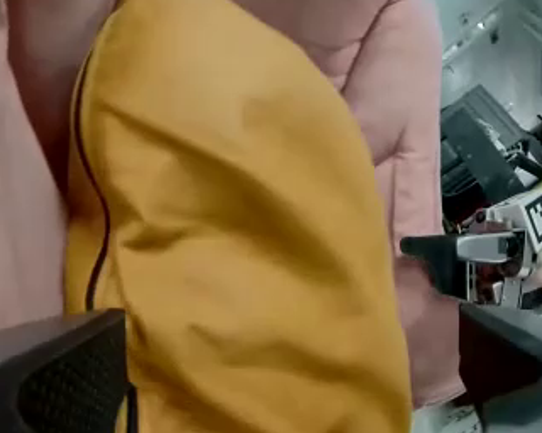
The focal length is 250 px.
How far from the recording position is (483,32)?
6.698 ft

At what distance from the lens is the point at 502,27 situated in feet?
6.415

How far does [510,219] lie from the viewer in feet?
0.791

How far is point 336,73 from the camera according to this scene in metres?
0.349

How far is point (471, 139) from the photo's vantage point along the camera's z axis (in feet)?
2.889

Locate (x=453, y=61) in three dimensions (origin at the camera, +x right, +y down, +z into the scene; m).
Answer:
(2.306, -1.956, 2.432)

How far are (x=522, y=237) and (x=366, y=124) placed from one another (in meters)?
0.276

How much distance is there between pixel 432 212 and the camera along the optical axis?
14.92 inches

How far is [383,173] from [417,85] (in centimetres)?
16.0

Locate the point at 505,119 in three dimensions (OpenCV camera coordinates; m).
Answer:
(1.465, -0.586, 1.152)

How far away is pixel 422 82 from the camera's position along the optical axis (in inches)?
13.55

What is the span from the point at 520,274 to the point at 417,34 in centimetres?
39.7

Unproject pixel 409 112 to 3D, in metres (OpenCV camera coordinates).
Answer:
(0.222, -0.167, 0.356)

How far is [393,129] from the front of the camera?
0.367 meters

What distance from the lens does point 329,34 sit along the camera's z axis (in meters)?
0.287
